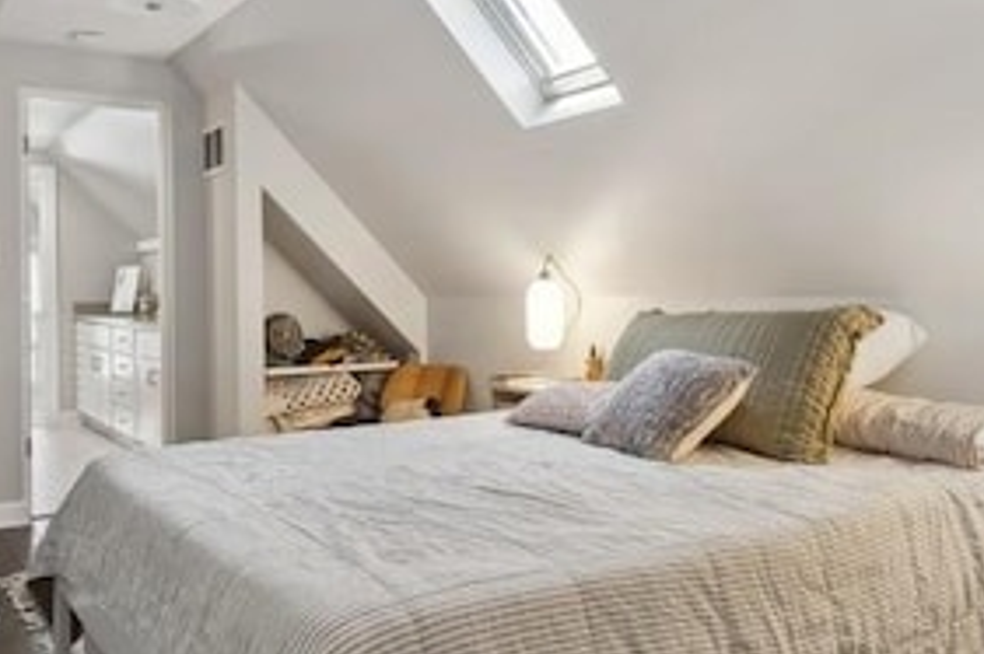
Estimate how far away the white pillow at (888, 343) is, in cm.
296.2
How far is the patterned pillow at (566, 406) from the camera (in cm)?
318.2
